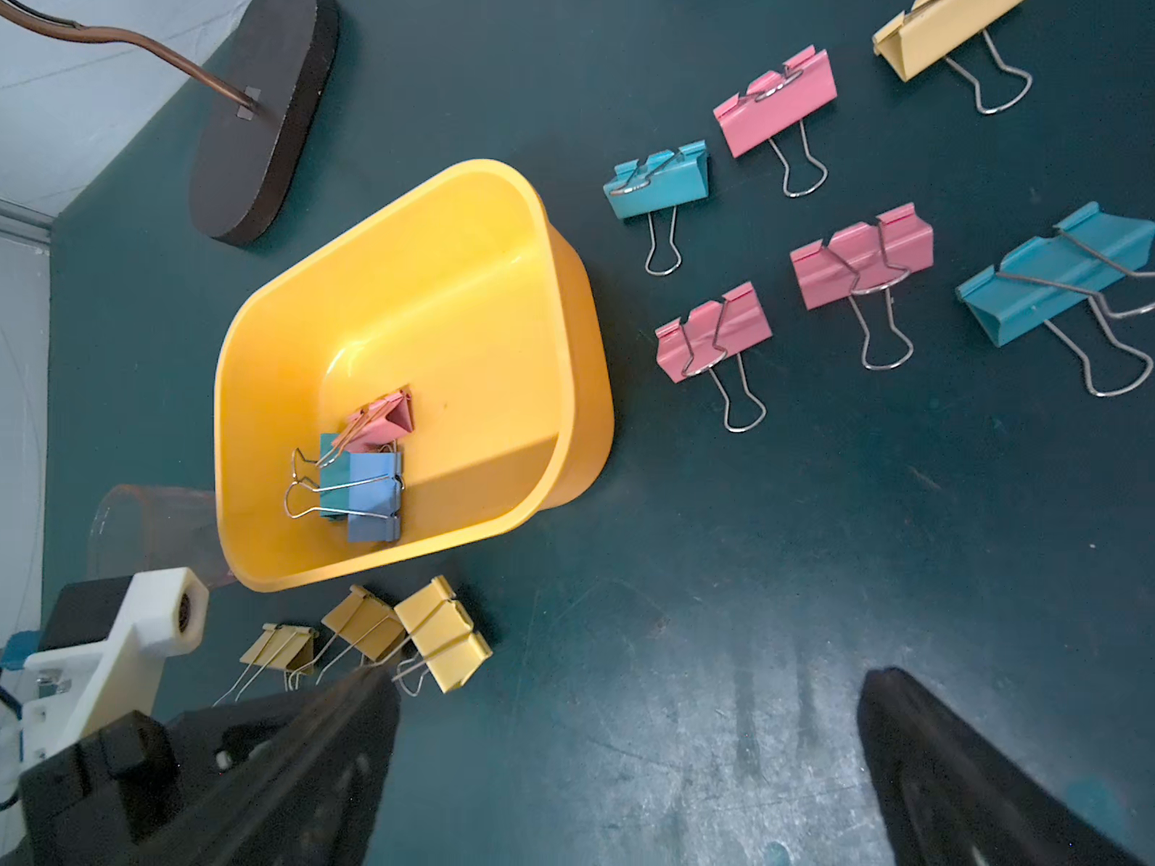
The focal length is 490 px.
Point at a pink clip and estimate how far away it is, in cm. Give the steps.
Position in the image: (784, 96)
Endpoints: (762, 75), (792, 124)
Span in the image = sqrt((792 - 762)^2 + (124 - 75)^2) = 57 px
Physical span: about 2.9 cm
Depth = focal length * physical span / span in the image = 490 * 2.9 / 57 = 24.9 cm
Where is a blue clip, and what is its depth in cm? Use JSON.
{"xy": [668, 181], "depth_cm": 24.7}
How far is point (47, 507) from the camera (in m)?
0.525
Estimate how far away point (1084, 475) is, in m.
0.178
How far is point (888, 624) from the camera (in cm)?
19.7
